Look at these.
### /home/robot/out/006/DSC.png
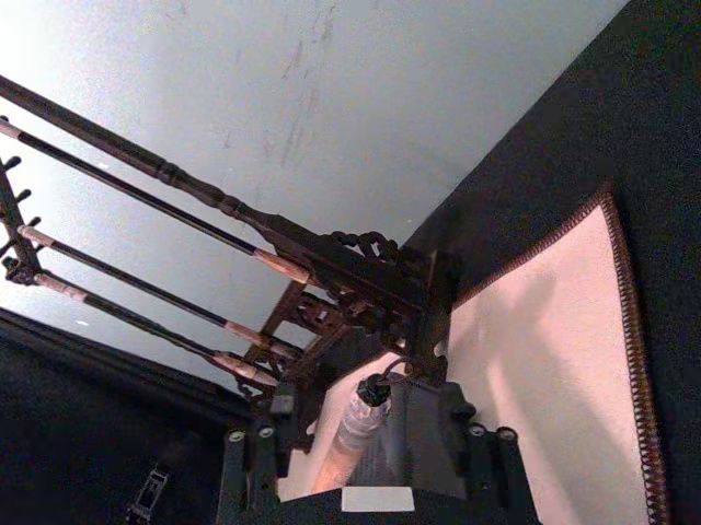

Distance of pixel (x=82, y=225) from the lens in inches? About 26.0 inches
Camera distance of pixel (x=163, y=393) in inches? About 42.1 inches
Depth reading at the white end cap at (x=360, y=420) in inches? About 6.1 inches
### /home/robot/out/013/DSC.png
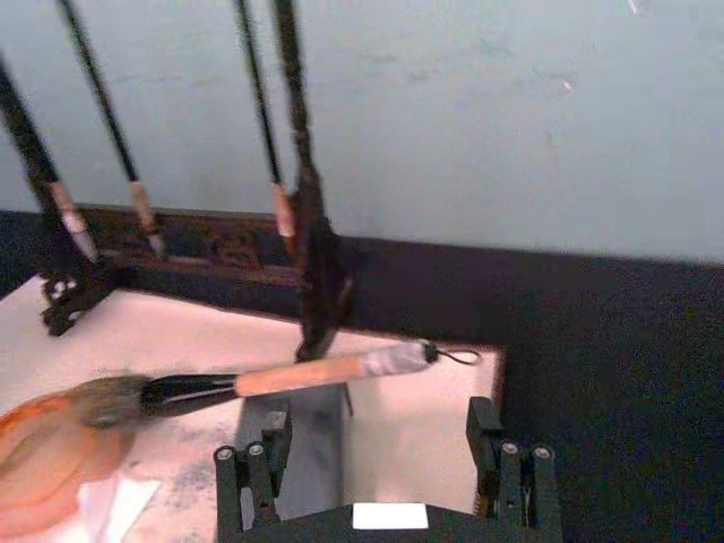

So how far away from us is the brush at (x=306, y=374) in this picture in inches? About 9.1 inches
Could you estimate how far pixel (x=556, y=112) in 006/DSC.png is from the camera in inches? About 11.3 inches
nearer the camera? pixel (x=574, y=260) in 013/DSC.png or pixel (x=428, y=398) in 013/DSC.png Pixel (x=428, y=398) in 013/DSC.png
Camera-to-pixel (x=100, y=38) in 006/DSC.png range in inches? About 15.4 inches
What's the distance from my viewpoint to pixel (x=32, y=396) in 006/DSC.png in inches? About 38.7 inches
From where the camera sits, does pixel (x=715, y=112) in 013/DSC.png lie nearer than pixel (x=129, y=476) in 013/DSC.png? No
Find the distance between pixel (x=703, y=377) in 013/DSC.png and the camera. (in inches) About 11.5 inches
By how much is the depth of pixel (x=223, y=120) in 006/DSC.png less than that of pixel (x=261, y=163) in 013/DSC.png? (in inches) 2.8 inches
